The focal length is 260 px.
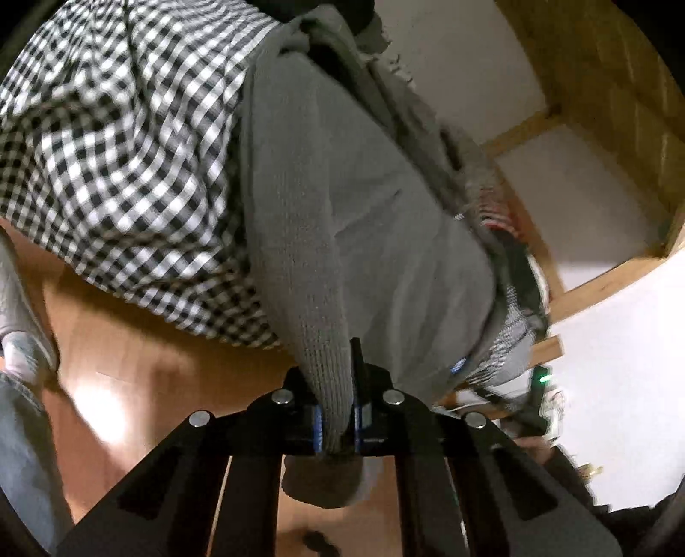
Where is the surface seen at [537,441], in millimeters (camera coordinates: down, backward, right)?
(285, -317, 361)

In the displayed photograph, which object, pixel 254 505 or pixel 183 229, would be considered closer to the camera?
pixel 254 505

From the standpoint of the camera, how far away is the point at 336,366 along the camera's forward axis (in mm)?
92

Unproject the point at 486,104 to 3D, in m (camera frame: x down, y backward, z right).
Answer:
(-1.088, -1.130, 0.889)

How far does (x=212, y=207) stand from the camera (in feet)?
0.512

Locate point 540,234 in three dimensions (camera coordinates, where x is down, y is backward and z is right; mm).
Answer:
(-267, -1075, 1058)

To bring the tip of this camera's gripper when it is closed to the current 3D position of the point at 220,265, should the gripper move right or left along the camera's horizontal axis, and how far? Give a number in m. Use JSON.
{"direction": "left", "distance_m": 0.086}

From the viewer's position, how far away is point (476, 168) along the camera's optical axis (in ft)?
3.524

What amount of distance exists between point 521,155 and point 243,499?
1.897 m

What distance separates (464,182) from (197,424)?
40.7 cm

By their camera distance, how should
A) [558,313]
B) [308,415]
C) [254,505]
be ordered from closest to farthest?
[254,505]
[308,415]
[558,313]

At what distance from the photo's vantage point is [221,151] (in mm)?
142

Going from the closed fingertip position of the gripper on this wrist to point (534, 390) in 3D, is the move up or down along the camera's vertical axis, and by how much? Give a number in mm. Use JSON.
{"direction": "down", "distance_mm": 155}

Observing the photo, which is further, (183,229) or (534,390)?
(534,390)

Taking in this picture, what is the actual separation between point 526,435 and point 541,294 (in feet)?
1.877

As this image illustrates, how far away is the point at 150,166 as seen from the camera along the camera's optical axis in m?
0.120

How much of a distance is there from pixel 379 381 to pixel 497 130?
1.880m

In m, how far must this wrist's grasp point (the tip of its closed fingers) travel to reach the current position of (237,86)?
0.189

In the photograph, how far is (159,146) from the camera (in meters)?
0.118

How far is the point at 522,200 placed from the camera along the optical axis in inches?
46.93

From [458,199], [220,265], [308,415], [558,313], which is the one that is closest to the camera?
[308,415]

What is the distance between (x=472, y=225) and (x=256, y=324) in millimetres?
406

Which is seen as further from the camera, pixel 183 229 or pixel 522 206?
pixel 522 206

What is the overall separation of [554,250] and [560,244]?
53 mm

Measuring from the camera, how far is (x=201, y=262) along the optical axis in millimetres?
169

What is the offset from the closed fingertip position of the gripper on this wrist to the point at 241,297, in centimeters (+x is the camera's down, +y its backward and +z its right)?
(-2.5, -7.2, -7.8)

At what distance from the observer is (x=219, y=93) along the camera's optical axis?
0.126 m
